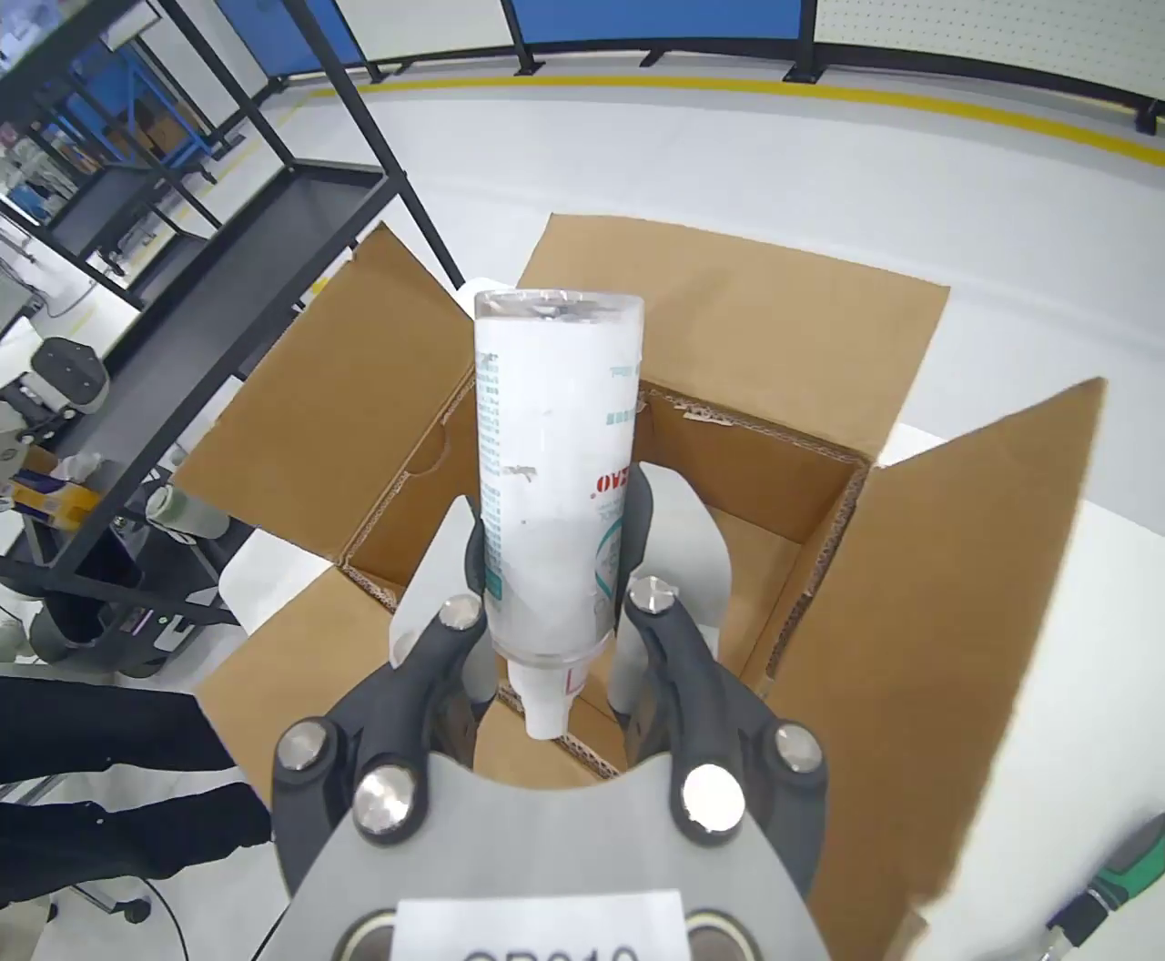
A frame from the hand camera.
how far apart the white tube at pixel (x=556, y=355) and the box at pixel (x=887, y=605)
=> Straight line: 19.4 centimeters.
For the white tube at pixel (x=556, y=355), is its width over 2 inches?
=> Nope.
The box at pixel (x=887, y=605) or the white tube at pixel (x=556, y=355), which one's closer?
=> The white tube is the nearer one.
